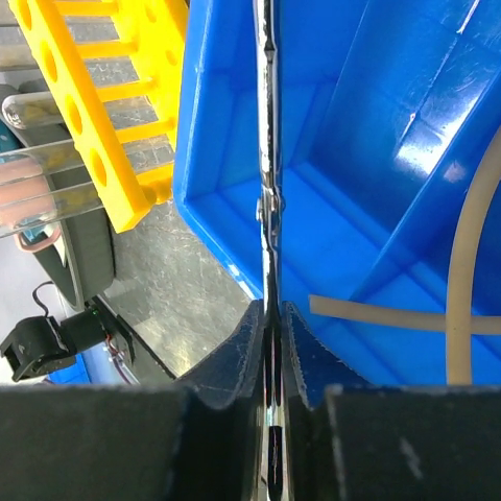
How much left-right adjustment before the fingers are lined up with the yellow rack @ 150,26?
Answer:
Best guess: 3.3 in to the left.
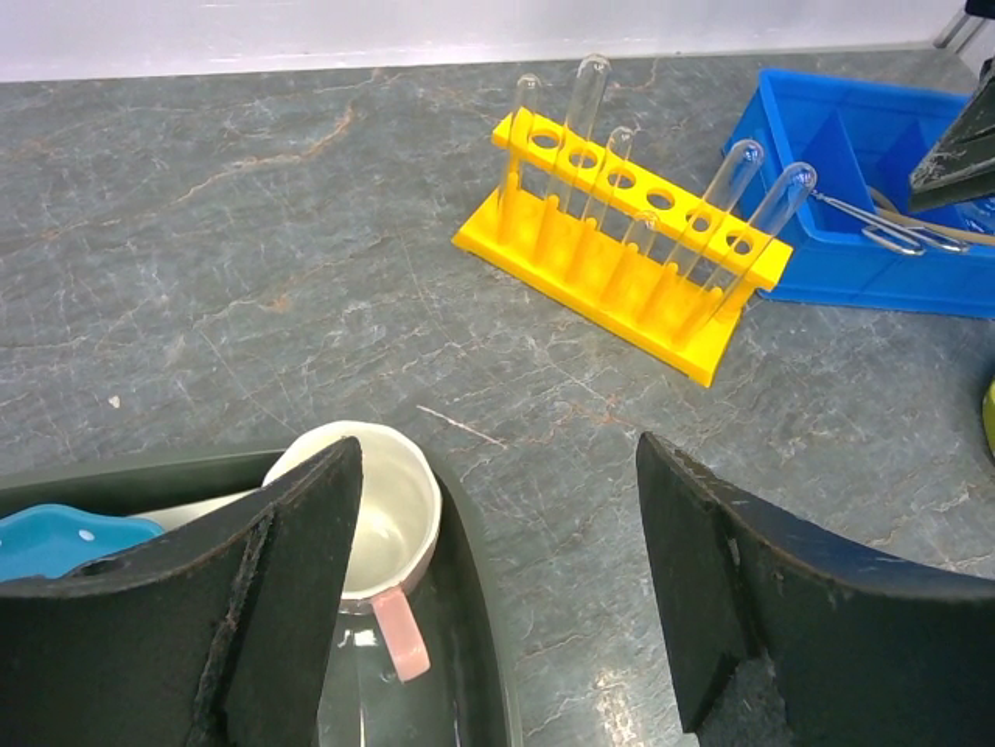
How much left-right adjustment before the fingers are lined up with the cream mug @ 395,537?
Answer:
Best guess: 2.0 in to the left.
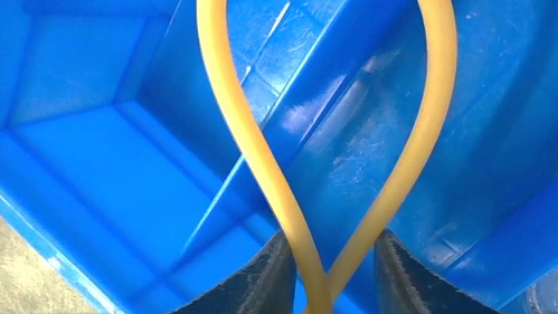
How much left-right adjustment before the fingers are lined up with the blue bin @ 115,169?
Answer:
Best guess: 3.5 in to the left.
